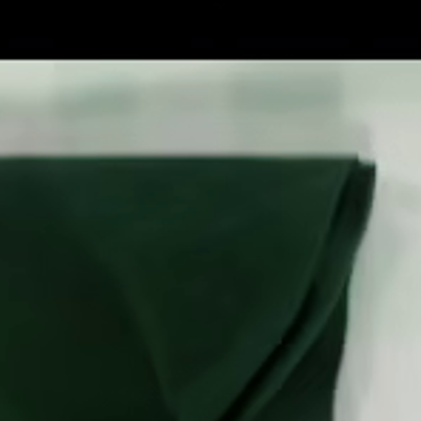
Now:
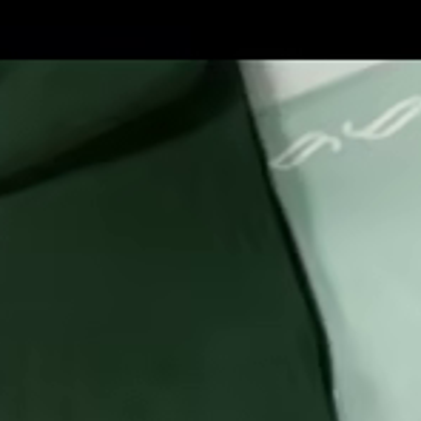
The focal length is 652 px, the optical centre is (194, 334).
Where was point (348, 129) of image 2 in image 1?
out of view
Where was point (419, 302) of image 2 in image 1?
out of view
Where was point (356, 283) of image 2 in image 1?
out of view
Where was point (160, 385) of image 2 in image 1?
out of view
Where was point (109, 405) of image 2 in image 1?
out of view
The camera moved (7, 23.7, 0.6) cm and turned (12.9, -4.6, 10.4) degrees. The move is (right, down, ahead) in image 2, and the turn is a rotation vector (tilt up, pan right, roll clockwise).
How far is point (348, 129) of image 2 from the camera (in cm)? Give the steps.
Match in image 1: out of view, so can't triangulate
Estimated depth ≈ 23.0 cm
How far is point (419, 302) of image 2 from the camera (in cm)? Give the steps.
Match in image 1: out of view, so can't triangulate
Estimated depth ≈ 23.2 cm
